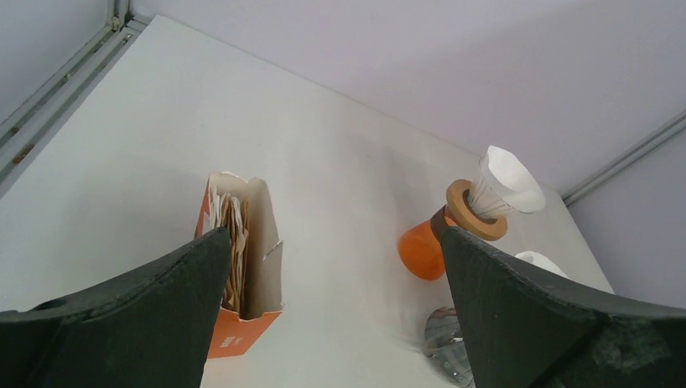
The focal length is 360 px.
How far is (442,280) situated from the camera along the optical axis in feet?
1.93

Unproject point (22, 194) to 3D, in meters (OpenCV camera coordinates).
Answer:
(-0.335, 0.000, 0.369)

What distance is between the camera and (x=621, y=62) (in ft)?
2.46

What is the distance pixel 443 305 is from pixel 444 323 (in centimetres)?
8.8

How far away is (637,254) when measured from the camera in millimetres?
867

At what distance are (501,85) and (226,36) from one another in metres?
0.58

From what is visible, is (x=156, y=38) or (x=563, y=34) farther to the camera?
(x=563, y=34)

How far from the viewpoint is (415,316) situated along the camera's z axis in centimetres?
51.5

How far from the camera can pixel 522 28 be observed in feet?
2.27

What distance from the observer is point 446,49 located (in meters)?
0.72

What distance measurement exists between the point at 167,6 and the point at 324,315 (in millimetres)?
616

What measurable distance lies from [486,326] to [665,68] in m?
0.97

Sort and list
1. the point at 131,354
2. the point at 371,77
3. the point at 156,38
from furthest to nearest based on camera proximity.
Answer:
the point at 371,77
the point at 156,38
the point at 131,354

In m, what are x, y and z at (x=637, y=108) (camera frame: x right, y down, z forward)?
(0.688, -0.200, 0.839)

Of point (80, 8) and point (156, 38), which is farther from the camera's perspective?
point (156, 38)

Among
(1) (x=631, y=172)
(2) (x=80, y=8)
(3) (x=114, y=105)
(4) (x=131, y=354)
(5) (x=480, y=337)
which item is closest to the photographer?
(4) (x=131, y=354)

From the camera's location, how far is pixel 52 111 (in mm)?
463

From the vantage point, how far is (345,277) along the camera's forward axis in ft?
1.64

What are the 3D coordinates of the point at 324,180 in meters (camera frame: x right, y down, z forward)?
(-0.030, -0.022, 0.599)

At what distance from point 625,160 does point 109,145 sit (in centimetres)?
114.7

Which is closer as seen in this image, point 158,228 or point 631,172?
point 158,228

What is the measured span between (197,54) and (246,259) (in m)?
0.48

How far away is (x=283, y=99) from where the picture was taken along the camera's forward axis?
2.241 feet
